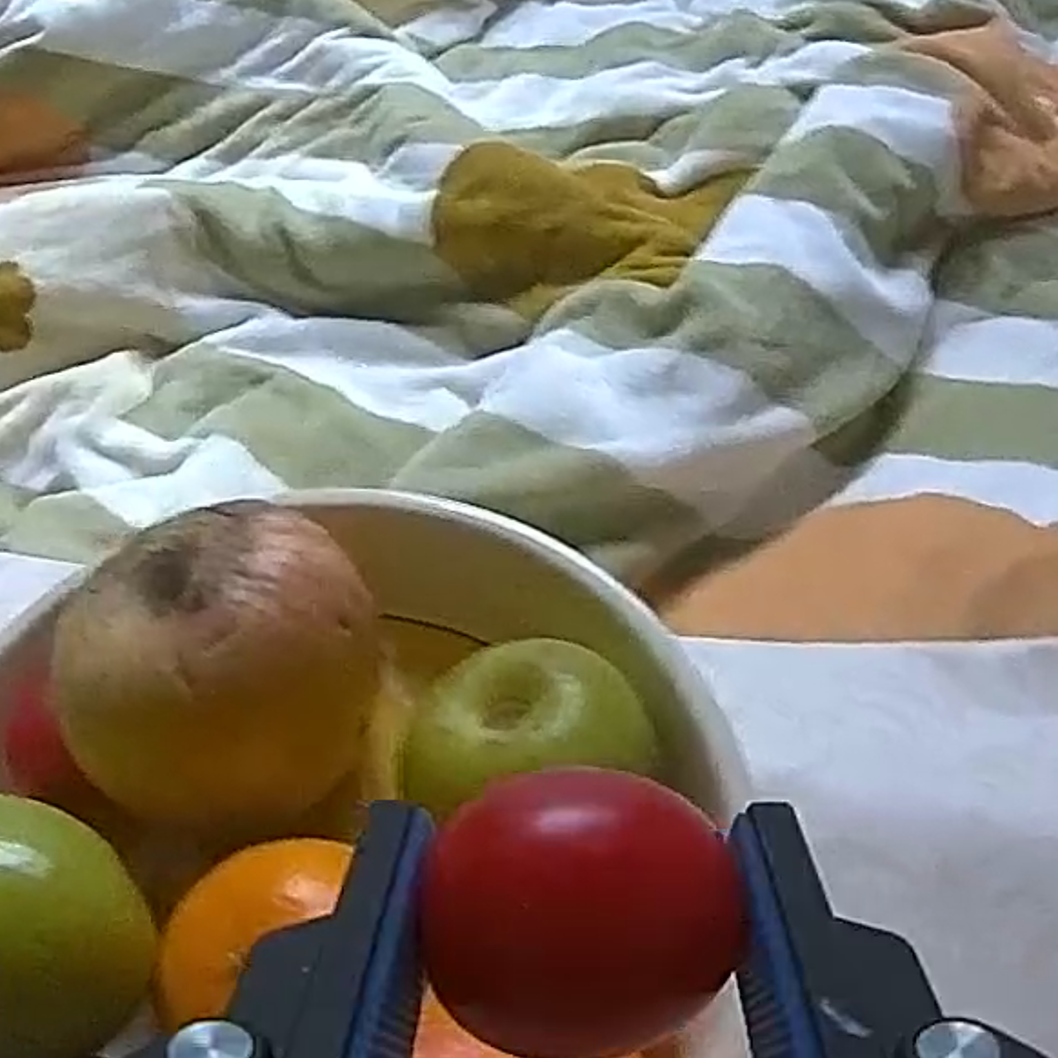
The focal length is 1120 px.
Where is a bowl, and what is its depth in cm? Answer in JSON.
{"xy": [455, 568], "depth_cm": 26.0}
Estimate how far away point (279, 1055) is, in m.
0.077
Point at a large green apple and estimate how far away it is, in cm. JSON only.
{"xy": [526, 708], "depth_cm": 20.5}
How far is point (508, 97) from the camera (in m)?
0.764
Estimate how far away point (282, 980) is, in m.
0.088
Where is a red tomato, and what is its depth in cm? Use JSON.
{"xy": [575, 895], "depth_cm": 10.1}
